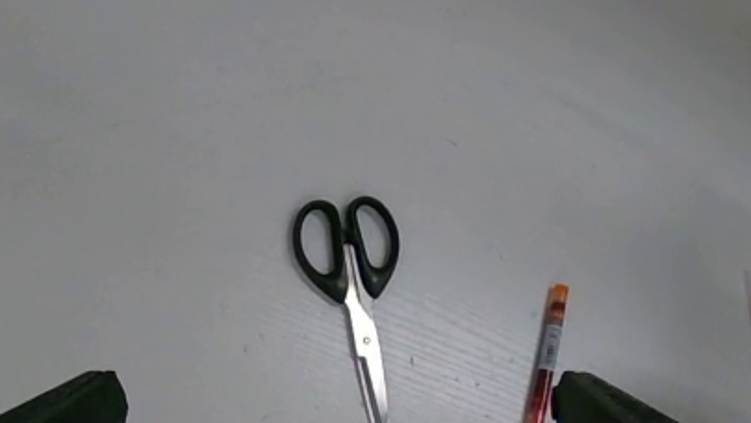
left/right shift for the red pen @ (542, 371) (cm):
right 11.5
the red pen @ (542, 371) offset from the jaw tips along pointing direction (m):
0.169
